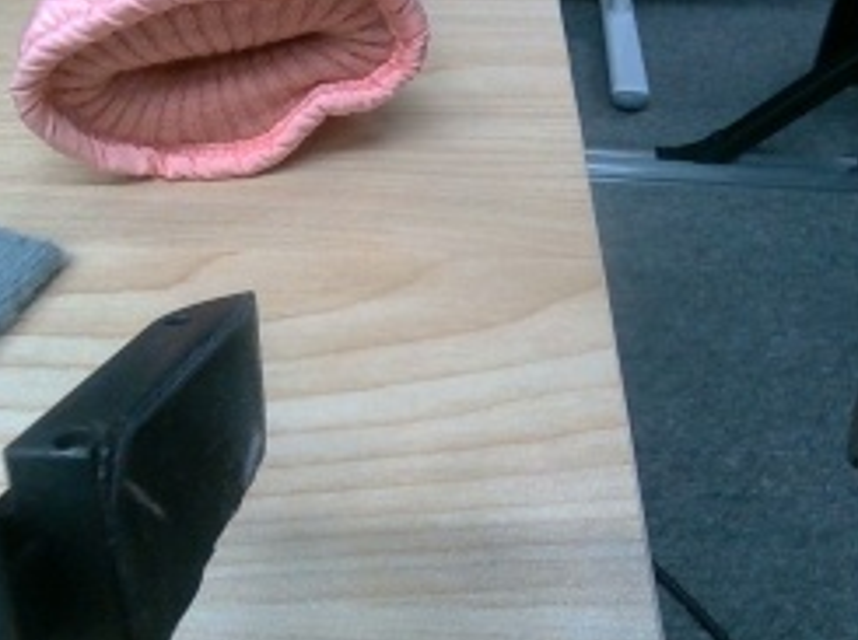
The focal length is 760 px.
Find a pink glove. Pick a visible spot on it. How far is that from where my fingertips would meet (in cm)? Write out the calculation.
Where the fingertips would meet: pixel (541, 362), depth ≈ 11.2 cm
Pink glove: pixel (222, 29), depth ≈ 17.8 cm
Ahead = object depth - fingertip depth = 17.8 - 11.2 = 6.6 cm
Right of the fingertips ≈ -6.9 cm
Down from the fingertips ≈ -7.3 cm
Distance = sqrt(ahead^2 + right^2 + down^2) = sqrt(6.6^2 + (-6.9)^2 + (-7.3)^2) = 12.0 cm
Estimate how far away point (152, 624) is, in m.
0.069
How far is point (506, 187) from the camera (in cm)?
20.5
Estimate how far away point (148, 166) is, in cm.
19.7
